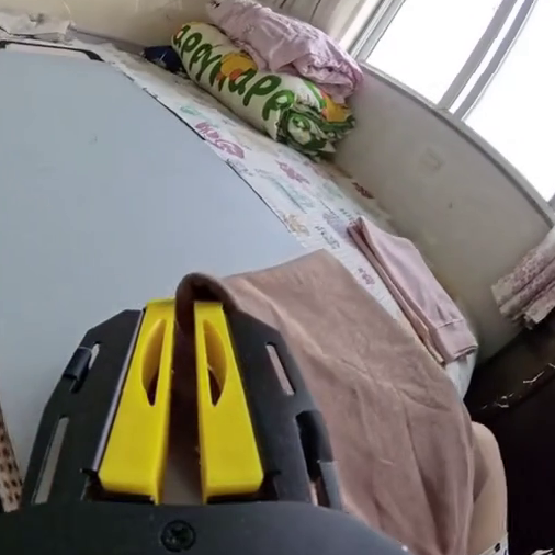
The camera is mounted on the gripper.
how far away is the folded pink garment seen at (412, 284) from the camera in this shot 0.88m
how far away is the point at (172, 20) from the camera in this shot 1.73m
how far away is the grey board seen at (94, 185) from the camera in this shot 0.37m
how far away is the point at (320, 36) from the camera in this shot 1.41m
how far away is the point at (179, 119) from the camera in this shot 0.81m
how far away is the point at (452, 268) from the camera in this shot 1.58m
